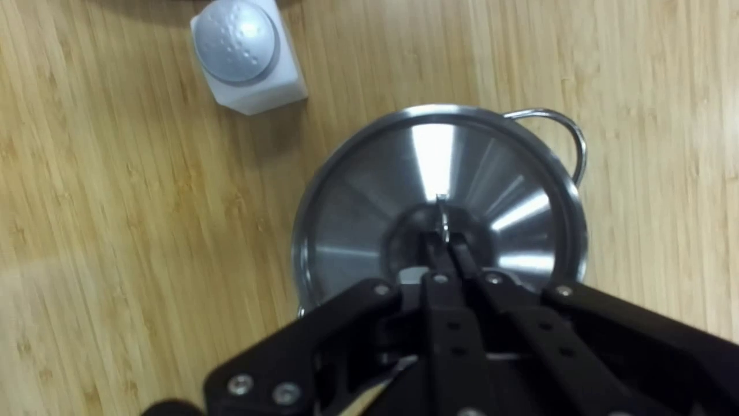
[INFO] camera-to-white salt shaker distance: 15.8 centimetres.
